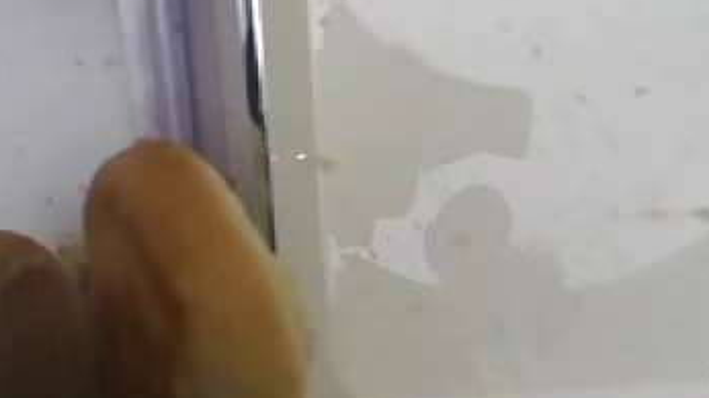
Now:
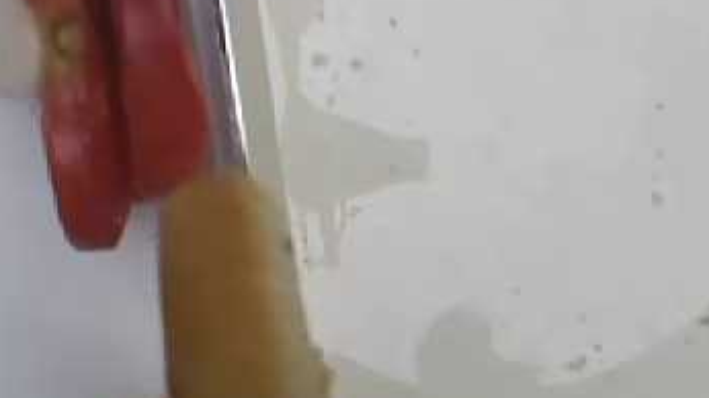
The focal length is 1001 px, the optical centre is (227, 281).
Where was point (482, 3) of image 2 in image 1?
out of view
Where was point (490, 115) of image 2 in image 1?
out of view
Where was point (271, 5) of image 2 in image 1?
out of view
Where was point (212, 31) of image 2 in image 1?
out of view
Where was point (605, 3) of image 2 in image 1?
out of view
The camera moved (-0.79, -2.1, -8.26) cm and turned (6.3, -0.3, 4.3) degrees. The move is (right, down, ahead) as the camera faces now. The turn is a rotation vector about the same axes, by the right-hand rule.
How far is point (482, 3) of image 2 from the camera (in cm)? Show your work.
Match in image 1: out of view, so can't triangulate
Depth ≈ 24.3 cm
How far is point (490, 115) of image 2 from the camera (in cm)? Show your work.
Match in image 1: out of view, so can't triangulate
Depth ≈ 25.0 cm
